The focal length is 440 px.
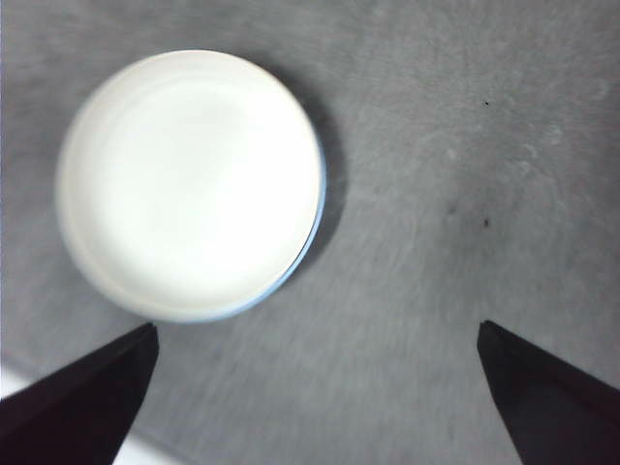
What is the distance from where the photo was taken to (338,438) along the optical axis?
310 millimetres

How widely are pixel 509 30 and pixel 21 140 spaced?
0.424m

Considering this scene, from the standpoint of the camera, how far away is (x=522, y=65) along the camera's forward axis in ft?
1.021

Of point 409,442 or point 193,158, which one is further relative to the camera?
point 193,158

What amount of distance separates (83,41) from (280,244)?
0.895 feet

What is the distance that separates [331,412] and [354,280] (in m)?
0.095

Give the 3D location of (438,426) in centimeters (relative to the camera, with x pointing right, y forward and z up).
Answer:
(8.1, 29.7, -13.2)

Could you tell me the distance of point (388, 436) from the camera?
0.994ft

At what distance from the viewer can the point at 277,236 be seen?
12.68 inches

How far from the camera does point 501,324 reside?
0.295 meters

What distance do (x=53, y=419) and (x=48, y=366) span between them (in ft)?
1.143

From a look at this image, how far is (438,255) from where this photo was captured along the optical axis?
309 mm

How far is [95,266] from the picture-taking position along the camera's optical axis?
336 millimetres

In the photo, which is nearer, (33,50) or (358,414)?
(358,414)

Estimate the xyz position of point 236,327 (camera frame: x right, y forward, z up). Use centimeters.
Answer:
(-6.2, 33.7, -7.5)

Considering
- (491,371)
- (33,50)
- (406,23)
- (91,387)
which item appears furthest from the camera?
(33,50)

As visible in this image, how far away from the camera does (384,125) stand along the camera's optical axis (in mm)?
328

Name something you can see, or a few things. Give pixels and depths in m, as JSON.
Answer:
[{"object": "white plate", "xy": [189, 185], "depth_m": 0.349}, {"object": "desk", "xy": [466, 145], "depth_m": 0.313}, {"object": "blue plate", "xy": [309, 236], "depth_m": 0.304}]
